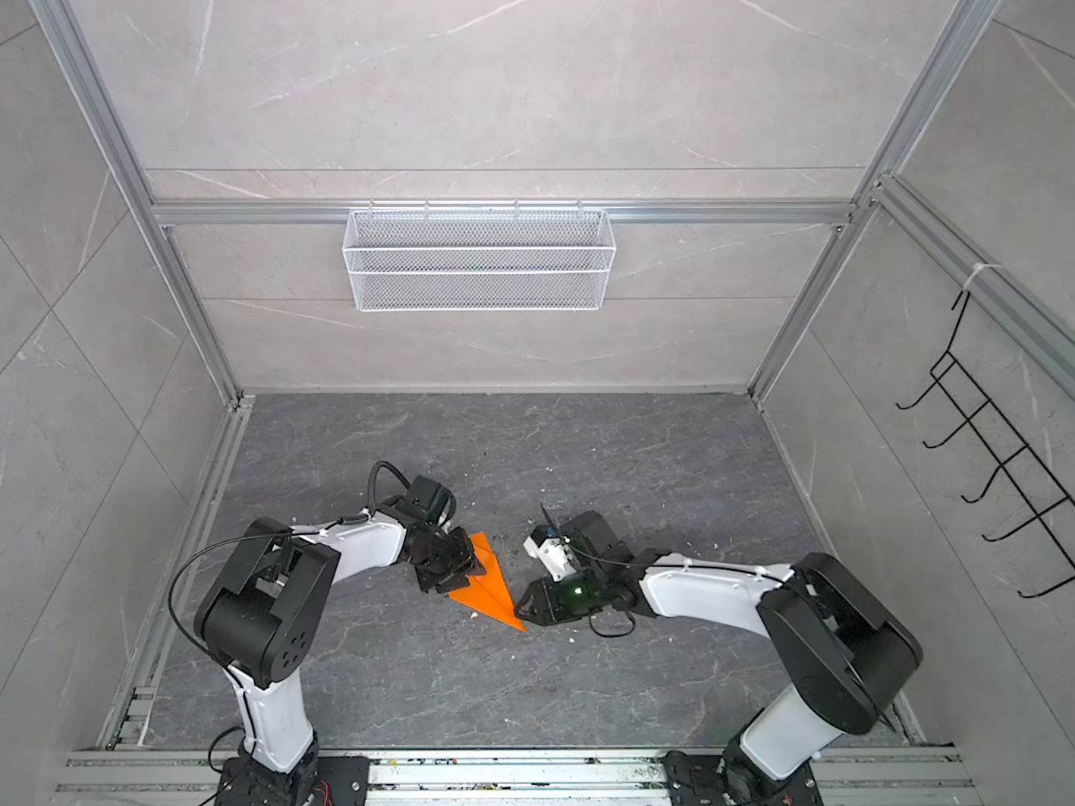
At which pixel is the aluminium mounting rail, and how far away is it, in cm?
(89, 785), 75.8 cm
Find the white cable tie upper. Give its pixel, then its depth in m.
(979, 266), 0.715 m
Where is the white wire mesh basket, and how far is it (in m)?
(415, 268), 0.959 m
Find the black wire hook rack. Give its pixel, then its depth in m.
(1033, 529), 0.653 m
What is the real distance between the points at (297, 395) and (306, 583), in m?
0.798
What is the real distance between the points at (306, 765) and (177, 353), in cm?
78.3
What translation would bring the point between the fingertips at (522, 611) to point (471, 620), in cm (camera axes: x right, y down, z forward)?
-8.2, 1.9, 1.3
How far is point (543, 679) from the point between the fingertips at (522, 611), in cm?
10.5
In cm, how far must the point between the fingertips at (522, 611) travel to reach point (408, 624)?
18.6
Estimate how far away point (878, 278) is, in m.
0.929
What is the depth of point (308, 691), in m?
0.833
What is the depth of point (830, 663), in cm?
45.7
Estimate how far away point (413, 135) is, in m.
0.855
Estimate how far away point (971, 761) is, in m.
0.766
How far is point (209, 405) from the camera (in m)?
1.192
